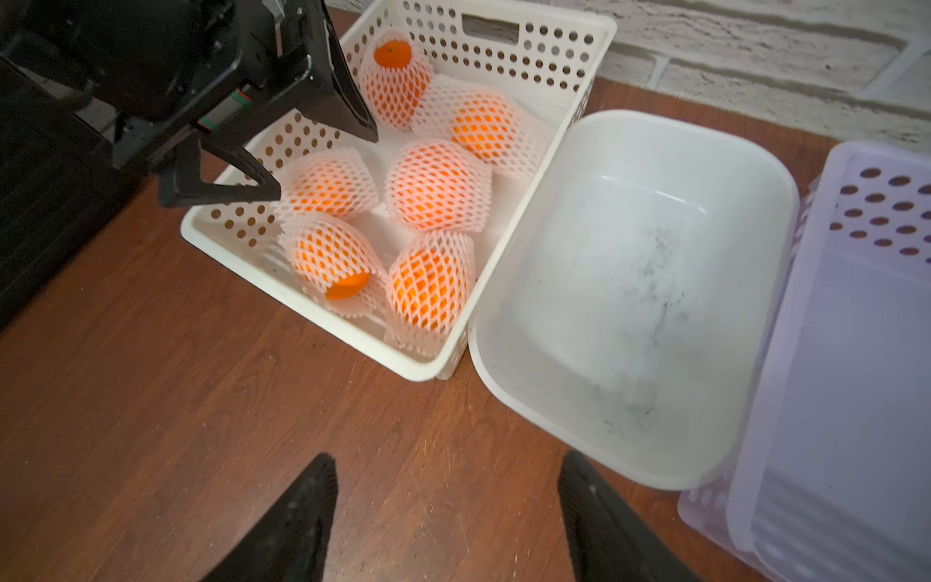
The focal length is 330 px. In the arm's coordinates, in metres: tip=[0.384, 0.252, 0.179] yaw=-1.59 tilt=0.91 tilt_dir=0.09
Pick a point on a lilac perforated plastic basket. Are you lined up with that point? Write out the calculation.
Lilac perforated plastic basket: at (819, 508)
Going straight down, the gripper lands at: (482, 459)
Error right in the picture ≈ 0.212 m
Error up in the picture ≈ -0.023 m
Picture right, in the arm's axes = (cos(yaw), sin(yaw)) = (cos(-1.59), sin(-1.59)) = (-0.019, -1.000)
Picture up, in the arm's axes = (-sin(yaw), cos(yaw)) = (1.000, -0.019)
Move = error right × picture right + error up × picture up = 0.212 × (-0.019, -1.000) + (-0.023) × (1.000, -0.019) = (-0.027, -0.212) m
Goal = tip + move = (0.384, 0.252) + (-0.027, -0.212) = (0.357, 0.040) m
Distance to move = √((-0.027)² + (-0.212)²) = 0.214 m
Lined up (within 0.02 m)? 0.214 ≥ 0.02, so no
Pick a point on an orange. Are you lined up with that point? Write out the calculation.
Orange: at (483, 128)
Going straight down, the gripper lands at: (482, 459)
Error right in the picture ≈ 0.013 m
Error up in the picture ≈ 0.267 m
Picture right, in the arm's axes = (cos(yaw), sin(yaw)) = (cos(-1.59), sin(-1.59)) = (-0.019, -1.000)
Picture up, in the arm's axes = (-sin(yaw), cos(yaw)) = (1.000, -0.019)
Move = error right × picture right + error up × picture up = 0.013 × (-0.019, -1.000) + 0.267 × (1.000, -0.019) = (0.267, -0.018) m
Goal = tip + move = (0.384, 0.252) + (0.267, -0.018) = (0.651, 0.234) m
Distance to move = √(0.267² + (-0.018)²) = 0.268 m
Lined up (within 0.02 m)? 0.268 ≥ 0.02, so no
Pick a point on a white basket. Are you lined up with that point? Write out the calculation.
White basket: at (544, 55)
Going straight down, the gripper lands at: (482, 459)
Error right in the picture ≈ 0.080 m
Error up in the picture ≈ 0.356 m
Picture right, in the arm's axes = (cos(yaw), sin(yaw)) = (cos(-1.59), sin(-1.59)) = (-0.019, -1.000)
Picture up, in the arm's axes = (-sin(yaw), cos(yaw)) = (1.000, -0.019)
Move = error right × picture right + error up × picture up = 0.080 × (-0.019, -1.000) + 0.356 × (1.000, -0.019) = (0.354, -0.087) m
Goal = tip + move = (0.384, 0.252) + (0.354, -0.087) = (0.738, 0.165) m
Distance to move = √(0.354² + (-0.087)²) = 0.365 m
Lined up (within 0.02 m)? 0.365 ≥ 0.02, so no
